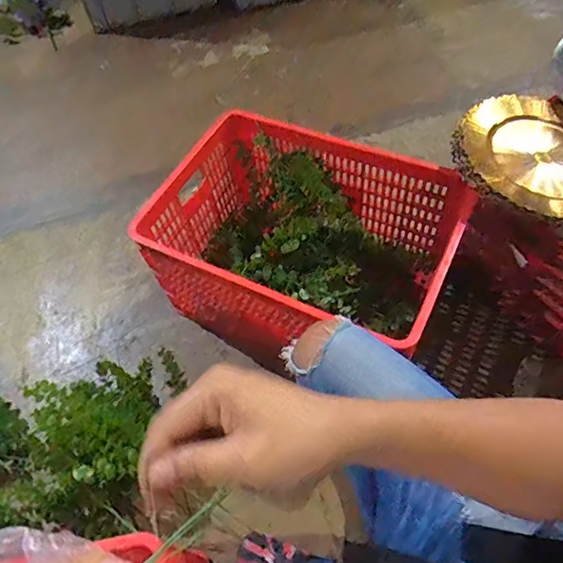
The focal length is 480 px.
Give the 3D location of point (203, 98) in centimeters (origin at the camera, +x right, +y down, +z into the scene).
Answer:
(-28.2, -65.9, 174.0)

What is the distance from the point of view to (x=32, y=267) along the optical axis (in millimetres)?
1346

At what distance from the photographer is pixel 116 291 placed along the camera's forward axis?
4.184ft

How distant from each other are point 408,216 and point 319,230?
0.23 m

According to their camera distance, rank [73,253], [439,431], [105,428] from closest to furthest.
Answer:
[439,431] → [105,428] → [73,253]

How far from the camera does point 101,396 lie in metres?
1.03

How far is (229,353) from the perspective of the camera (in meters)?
1.14

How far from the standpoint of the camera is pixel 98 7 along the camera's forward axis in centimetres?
188.3

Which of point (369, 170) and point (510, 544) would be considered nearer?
point (510, 544)

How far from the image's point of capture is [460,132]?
0.92 metres

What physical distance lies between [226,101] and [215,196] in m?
0.60

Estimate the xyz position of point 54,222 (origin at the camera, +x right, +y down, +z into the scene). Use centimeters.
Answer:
(-70.1, -18.2, 148.7)

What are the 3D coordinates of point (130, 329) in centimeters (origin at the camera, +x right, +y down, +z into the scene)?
(-37.8, 12.0, 120.2)

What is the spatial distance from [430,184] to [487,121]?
0.541 feet

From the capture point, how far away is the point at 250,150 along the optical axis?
1.16 metres

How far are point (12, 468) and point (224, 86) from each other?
1.33 meters

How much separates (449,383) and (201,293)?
0.59 m

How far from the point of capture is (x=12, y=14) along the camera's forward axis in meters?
1.98

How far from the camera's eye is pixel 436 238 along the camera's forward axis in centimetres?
113.6

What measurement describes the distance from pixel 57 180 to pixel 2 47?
2.814 ft

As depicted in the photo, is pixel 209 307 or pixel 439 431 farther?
pixel 209 307

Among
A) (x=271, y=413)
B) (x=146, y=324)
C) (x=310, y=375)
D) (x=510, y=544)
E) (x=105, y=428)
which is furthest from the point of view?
(x=146, y=324)

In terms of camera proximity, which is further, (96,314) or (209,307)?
(96,314)
